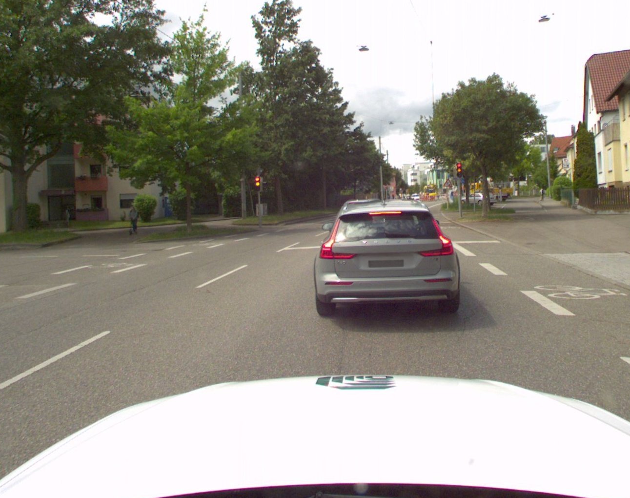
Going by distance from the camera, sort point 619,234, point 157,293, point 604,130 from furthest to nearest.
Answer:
1. point 604,130
2. point 619,234
3. point 157,293

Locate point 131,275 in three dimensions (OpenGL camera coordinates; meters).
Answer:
(-4.39, -0.57, -11.92)

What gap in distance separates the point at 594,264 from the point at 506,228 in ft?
30.1

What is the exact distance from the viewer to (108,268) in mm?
13579

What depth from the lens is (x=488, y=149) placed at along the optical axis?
75.7 feet

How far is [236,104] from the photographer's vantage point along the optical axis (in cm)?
2539

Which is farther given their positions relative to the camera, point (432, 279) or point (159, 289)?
point (159, 289)

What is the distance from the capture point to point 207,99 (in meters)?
24.0

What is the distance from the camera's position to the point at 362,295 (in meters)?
5.50

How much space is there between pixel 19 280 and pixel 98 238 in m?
15.9

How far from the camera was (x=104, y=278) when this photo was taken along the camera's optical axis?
11632mm

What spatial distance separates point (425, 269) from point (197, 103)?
2091 cm

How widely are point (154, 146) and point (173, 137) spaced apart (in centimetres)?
96

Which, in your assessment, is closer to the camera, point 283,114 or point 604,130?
point 604,130

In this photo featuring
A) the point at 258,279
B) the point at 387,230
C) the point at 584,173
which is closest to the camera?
the point at 387,230

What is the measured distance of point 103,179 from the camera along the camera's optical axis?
134 feet

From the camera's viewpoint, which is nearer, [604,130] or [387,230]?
[387,230]

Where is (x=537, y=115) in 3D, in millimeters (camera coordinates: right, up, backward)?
(10847, 6362, -21717)

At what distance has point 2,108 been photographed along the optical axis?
24158mm

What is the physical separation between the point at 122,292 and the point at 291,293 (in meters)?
3.79

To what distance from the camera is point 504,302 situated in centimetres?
665

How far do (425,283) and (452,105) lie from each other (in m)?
19.0

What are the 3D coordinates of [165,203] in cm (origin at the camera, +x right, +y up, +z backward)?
(-1360, 424, -4459)
